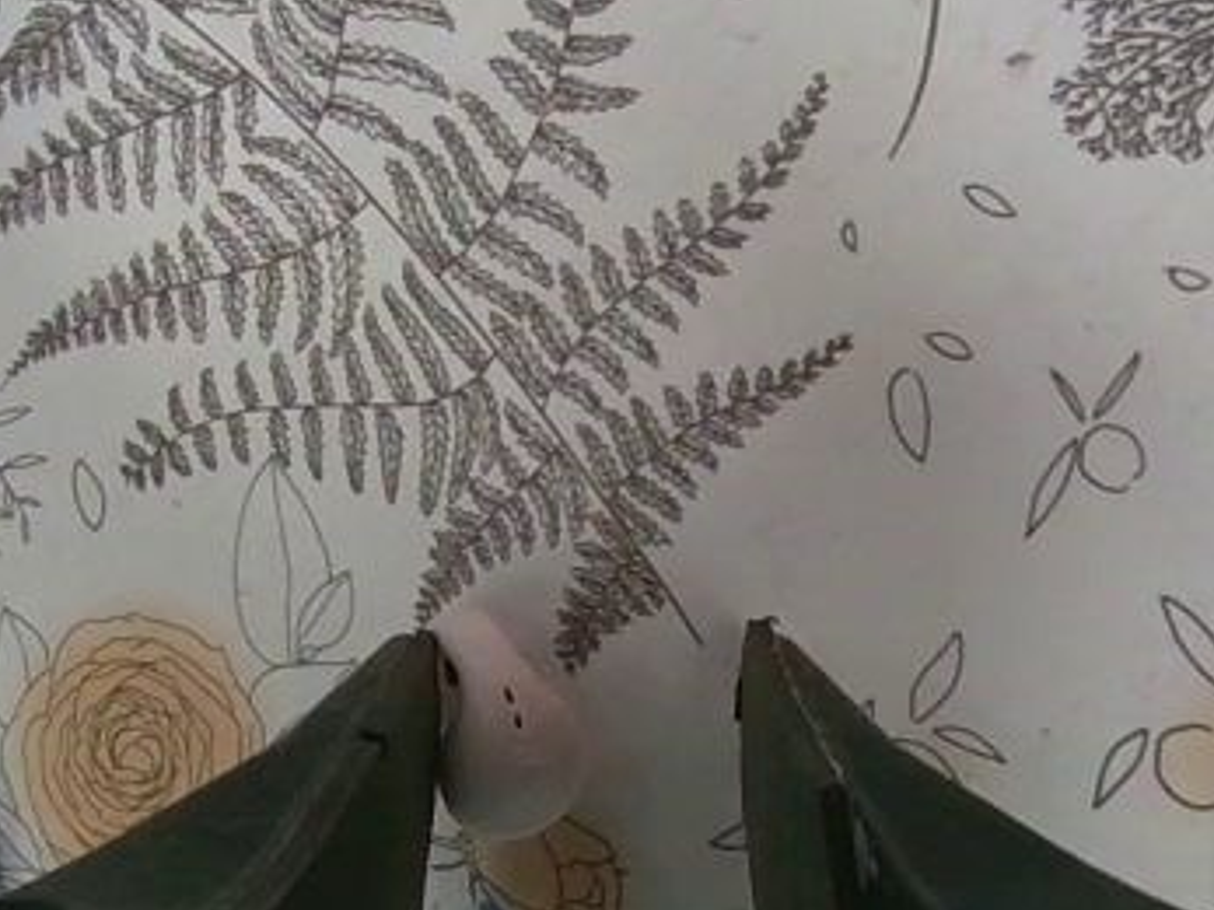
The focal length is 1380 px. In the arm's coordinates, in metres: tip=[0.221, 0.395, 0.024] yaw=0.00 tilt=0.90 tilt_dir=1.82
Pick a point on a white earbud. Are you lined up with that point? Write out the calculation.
White earbud: pixel (512, 771)
Where the gripper would land if it went straight down: (616, 657)
Gap right in the picture ≈ -0.009 m
Gap up in the picture ≈ -0.012 m
Picture right, in the arm's axes = (cos(yaw), sin(yaw)) = (cos(0.00), sin(0.00)) = (1.000, 0.000)
Picture up, in the arm's axes = (-sin(yaw), cos(yaw)) = (0.000, 1.000)
Move = gap right × picture right + gap up × picture up = -0.009 × (1.000, 0.000) + (-0.012) × (0.000, 1.000) = (-0.009, -0.012) m
Target = tip + move = (0.221, 0.395) + (-0.009, -0.012) = (0.212, 0.383) m
Distance to move = √((-0.009)² + (-0.012)²) = 0.015 m
Lined up (within 0.02 m)? 0.015 < 0.02, so yes
